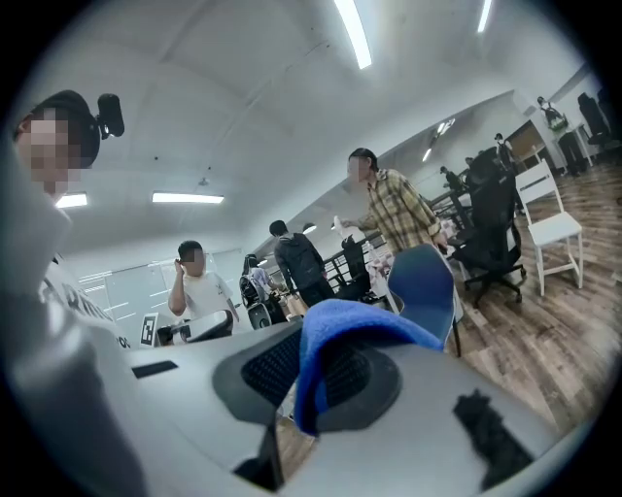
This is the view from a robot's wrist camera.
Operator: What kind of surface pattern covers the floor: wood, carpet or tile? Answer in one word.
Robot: Wood
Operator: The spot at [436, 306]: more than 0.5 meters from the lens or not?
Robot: yes
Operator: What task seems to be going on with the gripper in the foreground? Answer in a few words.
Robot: Holding a blue cloth
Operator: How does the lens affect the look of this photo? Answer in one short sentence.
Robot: The wide fisheye lens curves the scene and leaves the corners dark.
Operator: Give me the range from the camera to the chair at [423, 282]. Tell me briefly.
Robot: The chair at [423, 282] appears at a camera distance of 0.80 meters.
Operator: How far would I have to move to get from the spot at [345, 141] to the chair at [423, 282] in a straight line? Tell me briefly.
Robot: The real-world distance between the spot at [345, 141] and the chair at [423, 282] is approximately 2.91 meters.
